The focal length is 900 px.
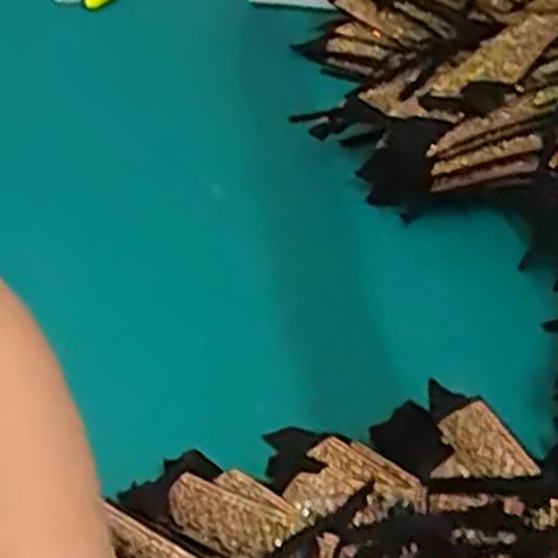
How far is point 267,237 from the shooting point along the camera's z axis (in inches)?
28.03

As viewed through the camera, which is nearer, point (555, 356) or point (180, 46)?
point (555, 356)

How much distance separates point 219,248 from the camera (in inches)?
28.28

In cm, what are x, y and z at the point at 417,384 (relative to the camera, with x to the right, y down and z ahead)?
(9.4, 7.2, 61.7)

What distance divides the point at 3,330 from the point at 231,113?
21.08 inches

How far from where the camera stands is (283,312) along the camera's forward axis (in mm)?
677

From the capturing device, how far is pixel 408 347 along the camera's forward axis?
2.079 ft

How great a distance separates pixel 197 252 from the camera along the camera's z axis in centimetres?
72.2

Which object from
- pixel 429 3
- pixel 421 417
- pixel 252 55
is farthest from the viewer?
pixel 252 55

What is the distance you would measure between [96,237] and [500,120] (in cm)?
33.8

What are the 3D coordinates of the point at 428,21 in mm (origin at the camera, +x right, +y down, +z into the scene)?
(131, -227, 784)

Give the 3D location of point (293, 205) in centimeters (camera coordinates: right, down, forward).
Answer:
(1.2, -5.9, 71.9)

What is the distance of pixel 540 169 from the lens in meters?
0.646

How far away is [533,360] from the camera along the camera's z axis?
592mm

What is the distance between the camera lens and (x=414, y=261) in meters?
0.665

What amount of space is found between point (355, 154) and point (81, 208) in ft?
0.786

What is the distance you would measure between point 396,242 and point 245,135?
0.608ft

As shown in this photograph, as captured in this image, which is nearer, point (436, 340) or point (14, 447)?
point (14, 447)

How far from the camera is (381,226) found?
27.36 inches

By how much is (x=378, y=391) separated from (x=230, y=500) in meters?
0.188

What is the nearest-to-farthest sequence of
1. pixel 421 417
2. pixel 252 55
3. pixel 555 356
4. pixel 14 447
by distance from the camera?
pixel 14 447 < pixel 421 417 < pixel 555 356 < pixel 252 55
